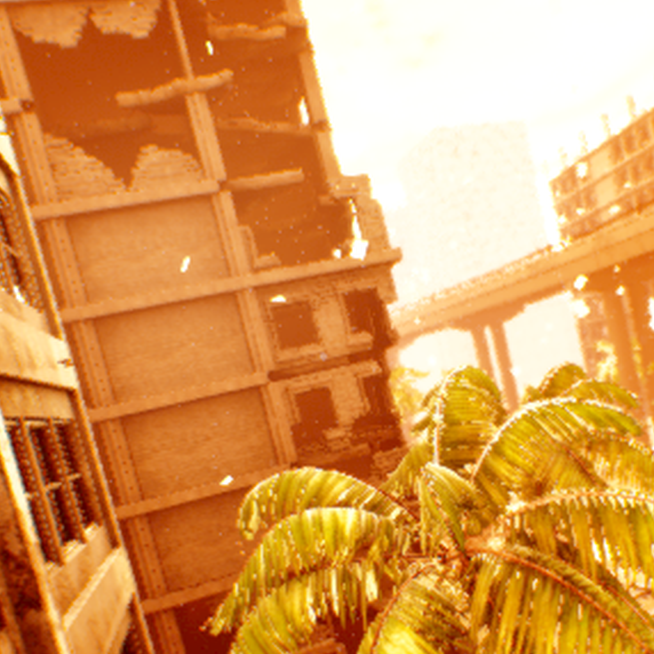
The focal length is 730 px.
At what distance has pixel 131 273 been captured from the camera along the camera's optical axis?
24516 mm

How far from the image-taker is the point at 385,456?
81.8 feet

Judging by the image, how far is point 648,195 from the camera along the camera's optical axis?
2970 inches

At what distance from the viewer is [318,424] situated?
3466 cm

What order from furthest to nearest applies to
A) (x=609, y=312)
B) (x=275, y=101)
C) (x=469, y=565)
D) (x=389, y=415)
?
(x=609, y=312) > (x=275, y=101) > (x=389, y=415) > (x=469, y=565)

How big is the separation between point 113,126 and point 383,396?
524 inches

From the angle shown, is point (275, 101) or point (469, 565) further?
point (275, 101)

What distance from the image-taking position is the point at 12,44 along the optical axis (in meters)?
24.7

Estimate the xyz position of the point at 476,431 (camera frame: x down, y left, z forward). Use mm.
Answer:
(1759, -2497, 11714)

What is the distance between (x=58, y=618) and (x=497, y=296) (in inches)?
2888

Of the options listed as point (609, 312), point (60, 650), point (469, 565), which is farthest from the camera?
point (609, 312)

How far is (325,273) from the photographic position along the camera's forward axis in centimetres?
2506

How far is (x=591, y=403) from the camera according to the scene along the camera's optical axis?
9.35 m

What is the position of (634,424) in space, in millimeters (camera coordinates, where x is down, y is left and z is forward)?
(1281, -4019, 9012)

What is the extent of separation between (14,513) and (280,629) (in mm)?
5660

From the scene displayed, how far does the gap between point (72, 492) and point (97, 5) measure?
20.3 m

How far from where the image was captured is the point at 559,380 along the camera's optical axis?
2032 cm

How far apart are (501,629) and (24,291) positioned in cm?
779

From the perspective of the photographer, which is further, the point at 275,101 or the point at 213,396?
the point at 275,101

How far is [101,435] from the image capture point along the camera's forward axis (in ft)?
77.8

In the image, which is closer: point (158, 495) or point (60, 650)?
point (60, 650)

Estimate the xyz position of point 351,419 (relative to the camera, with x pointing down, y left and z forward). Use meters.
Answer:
(3.31, -0.92, 24.92)

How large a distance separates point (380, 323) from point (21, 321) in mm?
19827
